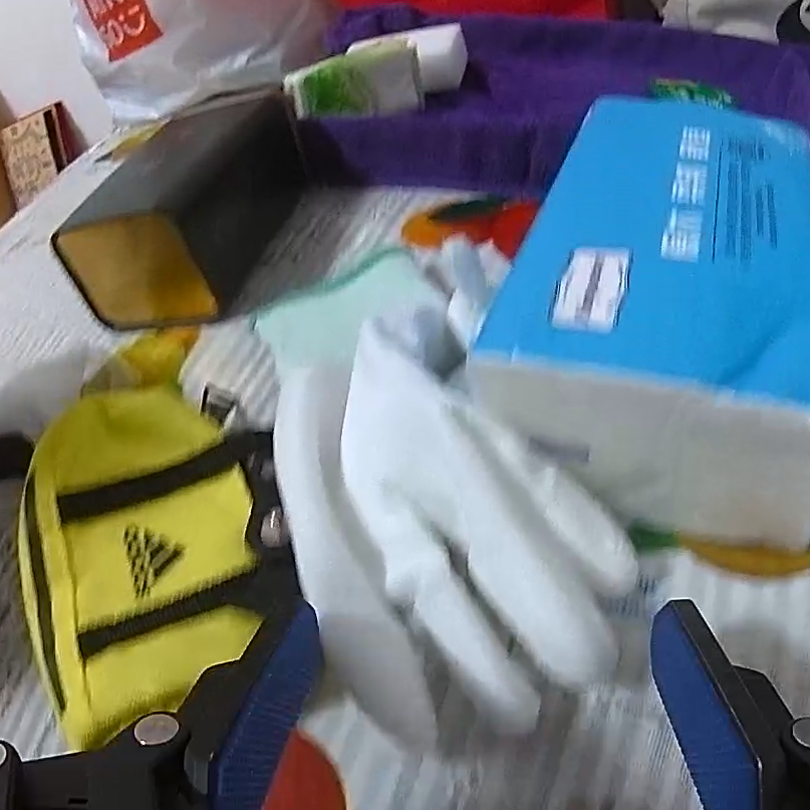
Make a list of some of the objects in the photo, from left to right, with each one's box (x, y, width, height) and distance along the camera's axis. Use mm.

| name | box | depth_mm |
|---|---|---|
| yellow adidas bag | [18, 387, 280, 362] | 155 |
| black box | [52, 88, 255, 243] | 208 |
| white glove | [274, 309, 363, 440] | 143 |

